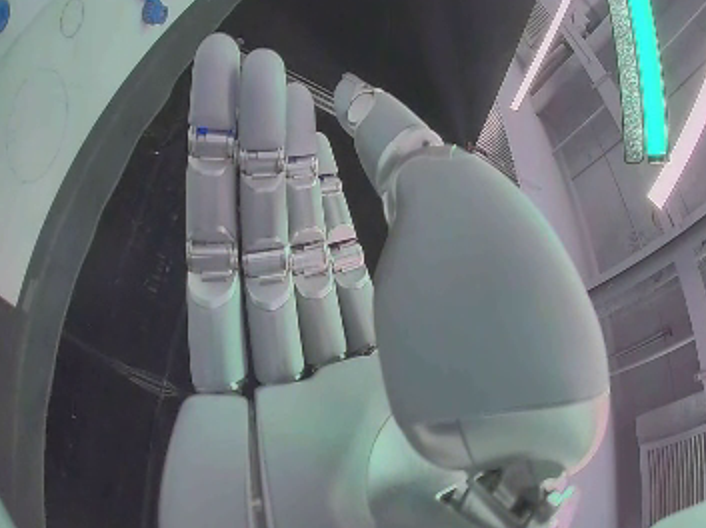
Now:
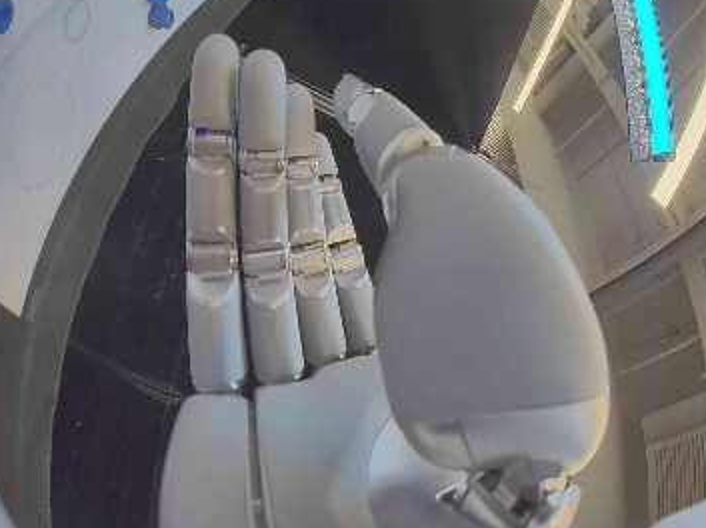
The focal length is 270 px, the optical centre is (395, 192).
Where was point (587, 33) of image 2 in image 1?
[585, 33]
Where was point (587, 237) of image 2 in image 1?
[582, 236]
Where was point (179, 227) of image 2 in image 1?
[173, 221]
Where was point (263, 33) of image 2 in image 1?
[257, 26]
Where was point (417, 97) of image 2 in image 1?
[413, 93]
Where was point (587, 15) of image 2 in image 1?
[585, 15]
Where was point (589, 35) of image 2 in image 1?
[586, 35]
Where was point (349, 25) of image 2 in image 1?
[345, 20]
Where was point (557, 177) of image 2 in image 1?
[553, 176]
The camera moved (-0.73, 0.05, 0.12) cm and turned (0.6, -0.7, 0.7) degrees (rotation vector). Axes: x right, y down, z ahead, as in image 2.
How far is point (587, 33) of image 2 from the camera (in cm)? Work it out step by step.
Same point in image 1: (585, 33)
Lens distortion: too large to triangulate
Depth by eye ≈ 255.9 cm
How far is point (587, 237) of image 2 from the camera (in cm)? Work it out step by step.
Same point in image 1: (582, 236)
Lens distortion: too large to triangulate
Depth by eye ≈ 227.4 cm
